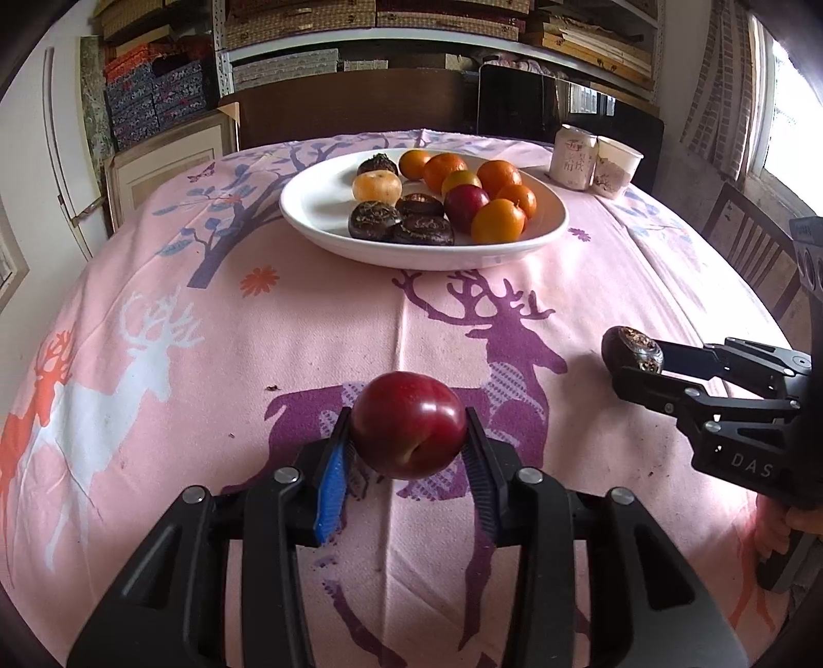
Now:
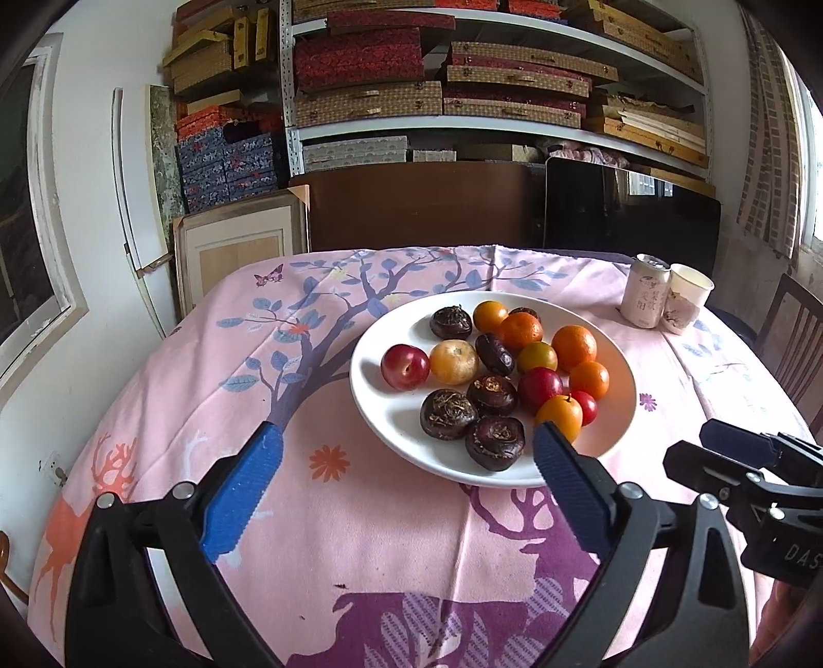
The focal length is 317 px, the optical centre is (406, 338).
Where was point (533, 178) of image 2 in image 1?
[466, 84]
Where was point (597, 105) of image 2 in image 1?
[538, 22]
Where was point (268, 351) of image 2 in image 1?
[202, 220]
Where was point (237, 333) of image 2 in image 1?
[172, 216]
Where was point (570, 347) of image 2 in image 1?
[494, 174]
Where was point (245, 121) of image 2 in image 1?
[173, 53]
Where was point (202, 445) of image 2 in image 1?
[137, 301]
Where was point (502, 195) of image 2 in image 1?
[433, 98]
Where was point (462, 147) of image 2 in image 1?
[394, 58]
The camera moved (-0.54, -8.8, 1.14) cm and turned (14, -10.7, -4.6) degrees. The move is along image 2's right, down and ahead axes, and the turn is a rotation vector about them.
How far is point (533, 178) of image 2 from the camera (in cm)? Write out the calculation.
Match in image 1: (466, 84)
Lens distortion: too large to triangulate
Estimated depth ≈ 97.6 cm
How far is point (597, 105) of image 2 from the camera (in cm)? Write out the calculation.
Match in image 1: (538, 22)
Lens distortion: too large to triangulate
Estimated depth ≈ 84.9 cm
